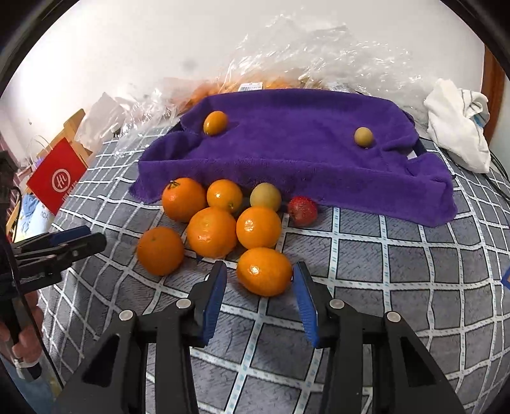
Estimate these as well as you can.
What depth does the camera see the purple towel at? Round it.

About 23 cm.

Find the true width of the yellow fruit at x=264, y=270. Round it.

About 3 cm.

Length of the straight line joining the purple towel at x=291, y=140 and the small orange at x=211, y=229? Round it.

About 16 cm.

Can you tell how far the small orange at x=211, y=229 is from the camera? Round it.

About 14 cm.

